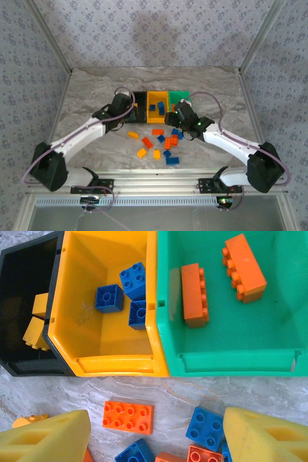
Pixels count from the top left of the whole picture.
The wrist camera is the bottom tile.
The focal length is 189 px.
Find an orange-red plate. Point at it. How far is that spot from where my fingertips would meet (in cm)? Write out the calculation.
Where the fingertips would meet: pixel (156, 417), depth ≈ 9.3 cm
Orange-red plate: pixel (128, 416), depth ≈ 22.0 cm
Forward = object depth − fingertip depth = 22.0 − 9.3 = 12.7 cm
Right of the fingertips ≈ -3.1 cm
Down from the fingertips ≈ 4.6 cm
Total distance = √(forward² + right² + down²) = √(12.7² + (-3.1)² + 4.6²) = 13.9 cm
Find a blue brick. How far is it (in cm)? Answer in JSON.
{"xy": [204, 427], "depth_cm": 18.1}
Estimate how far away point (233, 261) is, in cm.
19.1
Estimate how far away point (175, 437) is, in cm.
20.7
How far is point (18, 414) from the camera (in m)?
0.297
